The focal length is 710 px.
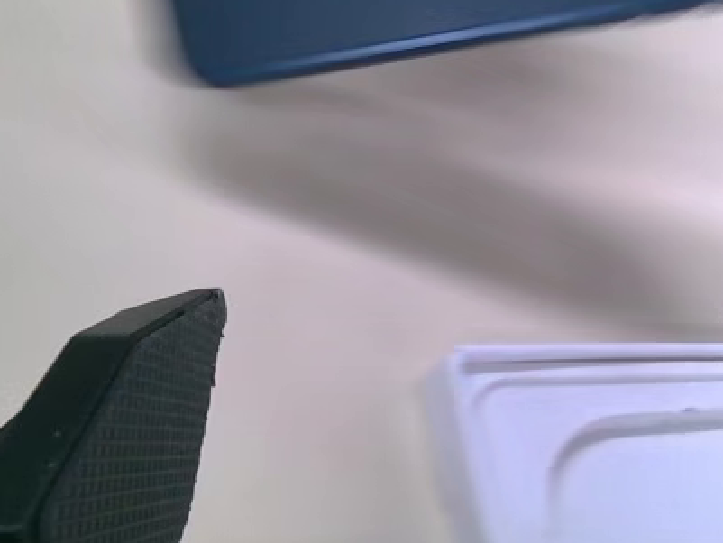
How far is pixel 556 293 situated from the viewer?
0.635 ft

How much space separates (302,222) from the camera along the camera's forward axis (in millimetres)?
180

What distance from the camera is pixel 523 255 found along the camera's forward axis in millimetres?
198

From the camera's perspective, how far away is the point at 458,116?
0.219 metres

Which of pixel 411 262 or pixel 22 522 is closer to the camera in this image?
pixel 22 522

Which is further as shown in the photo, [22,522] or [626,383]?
[626,383]

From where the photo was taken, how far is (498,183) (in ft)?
0.689

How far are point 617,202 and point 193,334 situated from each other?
0.559 feet

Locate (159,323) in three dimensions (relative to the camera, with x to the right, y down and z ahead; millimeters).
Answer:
(-23, 6, 83)

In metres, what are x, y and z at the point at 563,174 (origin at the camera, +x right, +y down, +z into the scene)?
(0.064, -0.031, 0.221)

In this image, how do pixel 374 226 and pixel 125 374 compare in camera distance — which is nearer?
pixel 125 374

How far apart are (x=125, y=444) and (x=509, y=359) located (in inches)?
4.77

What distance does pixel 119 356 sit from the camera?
7.2cm

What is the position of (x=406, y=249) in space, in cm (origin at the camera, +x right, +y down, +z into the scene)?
(1.2, -0.6, 18.6)

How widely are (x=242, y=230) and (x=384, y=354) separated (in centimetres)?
4.5

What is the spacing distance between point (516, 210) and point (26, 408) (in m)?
0.162

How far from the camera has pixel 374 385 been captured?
0.163 m

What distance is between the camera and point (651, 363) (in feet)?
0.617

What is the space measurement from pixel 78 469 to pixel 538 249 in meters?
0.159

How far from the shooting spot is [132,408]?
0.072 metres

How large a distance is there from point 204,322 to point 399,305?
86 millimetres
